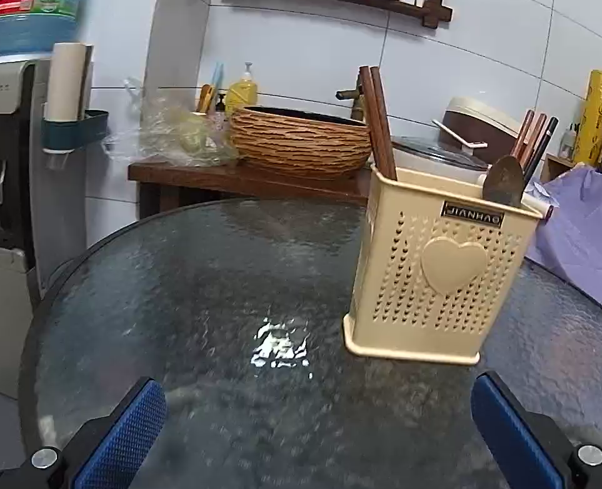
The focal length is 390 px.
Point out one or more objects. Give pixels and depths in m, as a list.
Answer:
- counter [208,284]: 0.403 m

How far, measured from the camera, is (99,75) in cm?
81.2

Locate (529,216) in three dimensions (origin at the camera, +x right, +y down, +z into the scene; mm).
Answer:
(181, -25, 267)

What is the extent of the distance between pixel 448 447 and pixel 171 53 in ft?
3.515

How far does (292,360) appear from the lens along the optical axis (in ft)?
1.013

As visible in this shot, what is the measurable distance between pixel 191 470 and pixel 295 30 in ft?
4.077

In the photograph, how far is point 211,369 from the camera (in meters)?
0.284

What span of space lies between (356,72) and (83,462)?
4.182 feet

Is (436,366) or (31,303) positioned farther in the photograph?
(31,303)

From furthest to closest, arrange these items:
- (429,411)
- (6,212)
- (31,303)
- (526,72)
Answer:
(526,72), (31,303), (6,212), (429,411)

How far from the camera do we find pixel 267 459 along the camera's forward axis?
0.212m

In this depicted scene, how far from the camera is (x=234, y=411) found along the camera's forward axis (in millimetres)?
247

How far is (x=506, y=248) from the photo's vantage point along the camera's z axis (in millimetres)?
279

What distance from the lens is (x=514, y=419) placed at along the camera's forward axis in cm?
7.8

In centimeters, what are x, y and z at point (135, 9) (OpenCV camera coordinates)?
(-41.0, -57.9, 74.9)

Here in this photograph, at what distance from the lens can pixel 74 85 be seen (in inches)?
24.97

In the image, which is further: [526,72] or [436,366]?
[526,72]

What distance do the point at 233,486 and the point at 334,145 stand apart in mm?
765
